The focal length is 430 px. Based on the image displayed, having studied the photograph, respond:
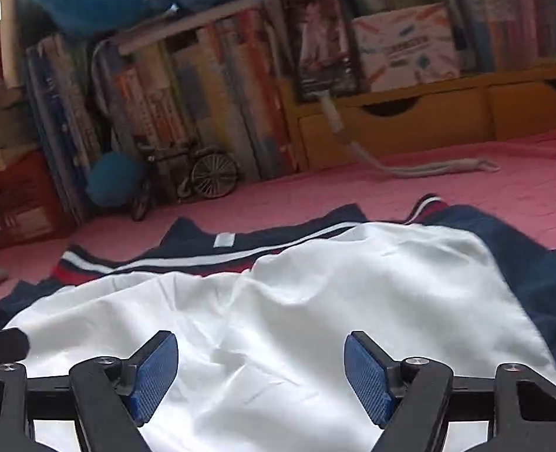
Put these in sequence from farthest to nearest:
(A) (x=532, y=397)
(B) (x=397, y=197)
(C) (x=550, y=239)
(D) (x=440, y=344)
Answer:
(B) (x=397, y=197) → (C) (x=550, y=239) → (D) (x=440, y=344) → (A) (x=532, y=397)

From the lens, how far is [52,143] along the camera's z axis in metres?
0.573

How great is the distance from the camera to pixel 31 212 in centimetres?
60.8

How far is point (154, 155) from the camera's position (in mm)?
593

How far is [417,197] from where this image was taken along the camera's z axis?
0.417m

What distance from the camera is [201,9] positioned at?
0.525 metres

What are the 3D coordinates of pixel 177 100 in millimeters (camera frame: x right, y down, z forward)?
(-137, -173, 578)

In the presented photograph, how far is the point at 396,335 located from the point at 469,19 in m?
0.474

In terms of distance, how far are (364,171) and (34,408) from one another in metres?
0.477

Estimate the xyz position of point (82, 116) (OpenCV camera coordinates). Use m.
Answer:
(-0.274, -0.155, 0.566)

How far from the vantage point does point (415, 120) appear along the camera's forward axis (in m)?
0.498

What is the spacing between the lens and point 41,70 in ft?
1.754

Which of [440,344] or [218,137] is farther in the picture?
[218,137]

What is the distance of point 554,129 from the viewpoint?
45.8 centimetres

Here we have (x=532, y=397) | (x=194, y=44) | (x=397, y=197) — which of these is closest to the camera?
(x=532, y=397)

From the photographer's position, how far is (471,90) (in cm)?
47.2

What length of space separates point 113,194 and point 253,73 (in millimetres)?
246

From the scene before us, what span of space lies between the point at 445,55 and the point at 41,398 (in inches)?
20.37

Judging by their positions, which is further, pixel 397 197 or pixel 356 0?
pixel 356 0

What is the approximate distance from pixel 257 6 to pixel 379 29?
153 millimetres

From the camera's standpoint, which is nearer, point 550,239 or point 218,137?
point 550,239

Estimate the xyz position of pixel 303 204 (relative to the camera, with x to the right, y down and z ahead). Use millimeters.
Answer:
(28, -23, 476)

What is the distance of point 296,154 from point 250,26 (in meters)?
0.172
